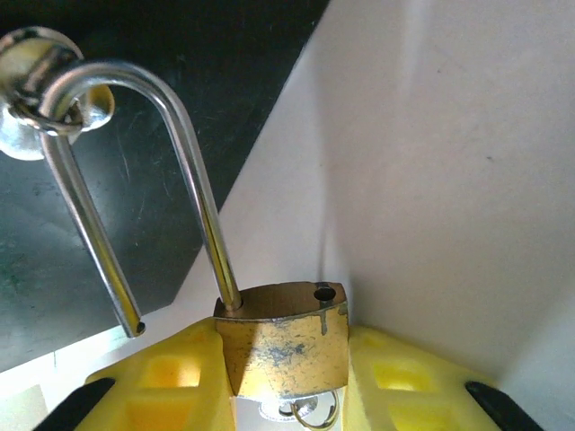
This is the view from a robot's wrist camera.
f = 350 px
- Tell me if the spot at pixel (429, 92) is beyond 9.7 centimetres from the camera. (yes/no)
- No
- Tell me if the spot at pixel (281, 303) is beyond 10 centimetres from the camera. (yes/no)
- No
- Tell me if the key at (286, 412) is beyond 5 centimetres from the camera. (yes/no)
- Yes
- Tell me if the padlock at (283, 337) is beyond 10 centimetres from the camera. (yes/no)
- No
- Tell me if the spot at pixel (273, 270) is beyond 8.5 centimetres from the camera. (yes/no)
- Yes
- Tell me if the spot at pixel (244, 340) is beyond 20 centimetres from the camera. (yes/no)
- No
